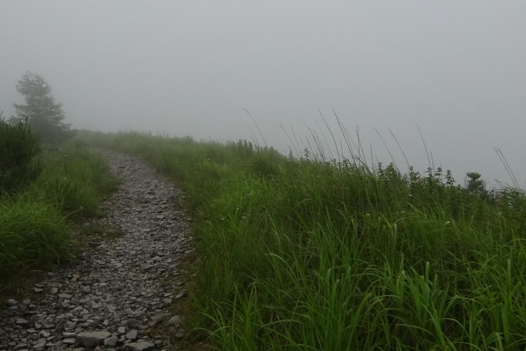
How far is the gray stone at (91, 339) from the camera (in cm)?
356.6
